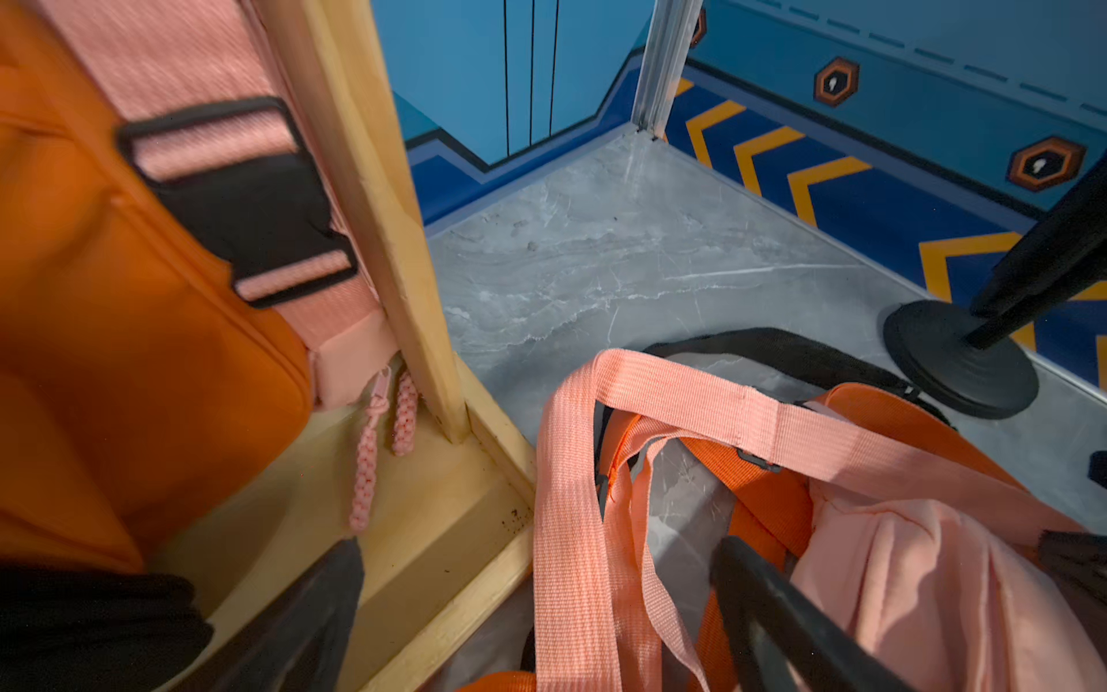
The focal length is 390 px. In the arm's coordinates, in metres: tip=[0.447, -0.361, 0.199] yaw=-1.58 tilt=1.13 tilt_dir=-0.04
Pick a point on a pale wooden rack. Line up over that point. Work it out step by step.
Pale wooden rack: at (444, 541)
Spot straight below the gripper: (523, 619)
Gap right in the image ≈ -0.052 m
Gap up in the image ≈ 0.040 m
Image right, in the arm's axes = (cos(yaw), sin(yaw)) = (cos(-1.58), sin(-1.58)) = (-0.009, -1.000)
Image up, in the arm's axes = (-sin(yaw), cos(yaw)) = (1.000, -0.009)
Move = gap right × image right + gap up × image up = -0.052 × (-0.009, -1.000) + 0.040 × (1.000, -0.009) = (0.040, 0.052) m
New position = tip + move = (0.447, -0.361) + (0.040, 0.052) = (0.487, -0.309) m
Length of the move = √(0.040² + 0.052²) = 0.066 m
Already lined up (within 0.02 m)? 0.066 ≥ 0.02, so no
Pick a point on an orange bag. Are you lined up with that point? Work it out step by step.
Orange bag: at (155, 385)
Spot straight below the gripper: (523, 619)
Gap right in the image ≈ -0.141 m
Gap up in the image ≈ 0.057 m
Image right, in the arm's axes = (cos(yaw), sin(yaw)) = (cos(-1.58), sin(-1.58)) = (-0.009, -1.000)
Image up, in the arm's axes = (-sin(yaw), cos(yaw)) = (1.000, -0.009)
Move = gap right × image right + gap up × image up = -0.141 × (-0.009, -1.000) + 0.057 × (1.000, -0.009) = (0.058, 0.140) m
New position = tip + move = (0.447, -0.361) + (0.058, 0.140) = (0.505, -0.221) m
Length of the move = √(0.058² + 0.140²) = 0.152 m
Lined up (within 0.02 m)? 0.152 ≥ 0.02, so no
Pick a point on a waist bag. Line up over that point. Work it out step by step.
Waist bag: at (917, 572)
Spot straight below the gripper: (523, 619)
Gap right in the image ≈ 0.182 m
Gap up in the image ≈ 0.011 m
Image right, in the arm's axes = (cos(yaw), sin(yaw)) = (cos(-1.58), sin(-1.58)) = (-0.009, -1.000)
Image up, in the arm's axes = (-sin(yaw), cos(yaw)) = (1.000, -0.009)
Move = gap right × image right + gap up × image up = 0.182 × (-0.009, -1.000) + 0.011 × (1.000, -0.009) = (0.009, -0.182) m
New position = tip + move = (0.447, -0.361) + (0.009, -0.182) = (0.456, -0.543) m
Length of the move = √(0.009² + (-0.182)²) = 0.182 m
Already lined up (within 0.02 m)? 0.182 ≥ 0.02, so no
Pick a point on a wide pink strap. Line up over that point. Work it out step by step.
Wide pink strap: at (716, 409)
Spot straight below the gripper: (523, 619)
Gap right in the image ≈ 0.116 m
Gap up in the image ≈ 0.096 m
Image right, in the arm's axes = (cos(yaw), sin(yaw)) = (cos(-1.58), sin(-1.58)) = (-0.009, -1.000)
Image up, in the arm's axes = (-sin(yaw), cos(yaw)) = (1.000, -0.009)
Move = gap right × image right + gap up × image up = 0.116 × (-0.009, -1.000) + 0.096 × (1.000, -0.009) = (0.095, -0.117) m
New position = tip + move = (0.447, -0.361) + (0.095, -0.117) = (0.542, -0.478) m
Length of the move = √(0.095² + (-0.117)²) = 0.151 m
Already lined up (within 0.02 m)? 0.151 ≥ 0.02, so no
